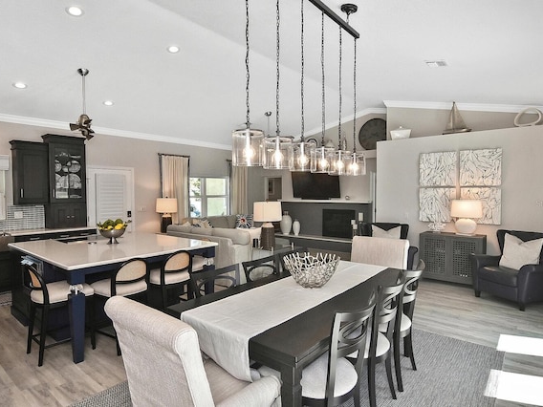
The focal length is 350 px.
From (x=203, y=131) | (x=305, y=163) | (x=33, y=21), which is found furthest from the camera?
(x=203, y=131)

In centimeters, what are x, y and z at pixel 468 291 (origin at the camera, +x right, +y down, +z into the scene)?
(297, 133, 530)

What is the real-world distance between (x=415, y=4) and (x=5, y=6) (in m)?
3.93

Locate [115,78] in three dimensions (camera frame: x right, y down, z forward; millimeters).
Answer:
(-2337, -1865, 5227)

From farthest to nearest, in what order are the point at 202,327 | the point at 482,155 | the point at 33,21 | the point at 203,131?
the point at 203,131 → the point at 482,155 → the point at 33,21 → the point at 202,327

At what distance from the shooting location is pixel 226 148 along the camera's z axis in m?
9.28

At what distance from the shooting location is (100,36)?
4.21m

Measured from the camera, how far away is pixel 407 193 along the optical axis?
6478 millimetres

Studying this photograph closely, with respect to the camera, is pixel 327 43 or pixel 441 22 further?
pixel 327 43

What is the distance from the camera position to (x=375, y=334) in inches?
89.4

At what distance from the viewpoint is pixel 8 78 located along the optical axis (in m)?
4.77

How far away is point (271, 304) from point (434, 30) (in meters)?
2.99

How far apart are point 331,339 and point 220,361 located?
61 cm

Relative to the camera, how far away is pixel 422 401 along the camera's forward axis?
8.37 feet

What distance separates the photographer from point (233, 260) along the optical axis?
5.44 meters

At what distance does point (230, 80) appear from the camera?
232 inches

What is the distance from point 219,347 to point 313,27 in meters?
3.31

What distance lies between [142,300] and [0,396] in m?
1.54

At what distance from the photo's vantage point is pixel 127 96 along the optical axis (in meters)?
5.86

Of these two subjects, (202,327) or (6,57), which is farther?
(6,57)

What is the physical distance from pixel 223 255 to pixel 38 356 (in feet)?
9.17

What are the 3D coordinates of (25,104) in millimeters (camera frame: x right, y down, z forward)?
(-3889, -1563, 5511)
